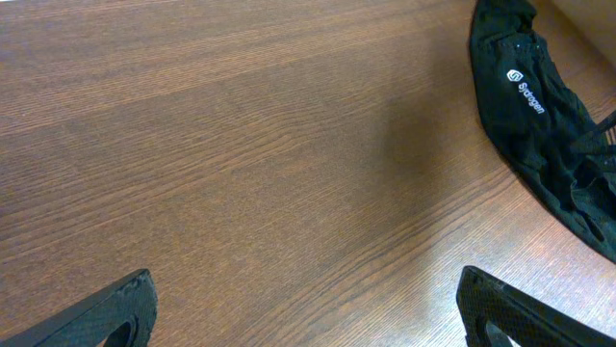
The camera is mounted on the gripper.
Tell me the distance from the camera to the surface at (450, 41). A rough figure will do.
around 53 cm
51 cm — is the surface at (276, 154) closer than that to the camera? Write 1 for yes and 0 for no.
1
Range to the surface at (543, 292)? A rough figure will do.
around 36 cm
The surface at (161, 325) and the surface at (585, 263): which of them is farther from the lens?
the surface at (585, 263)
What's the 3D distance the surface at (450, 41) to the surface at (276, 154)? A rough figure will do.
around 39 cm
closer one? the surface at (494, 94) / the surface at (271, 327)
the surface at (271, 327)
I'm wondering how far the surface at (585, 263) is from the surface at (543, 292). A rough figure will do.
around 10 cm
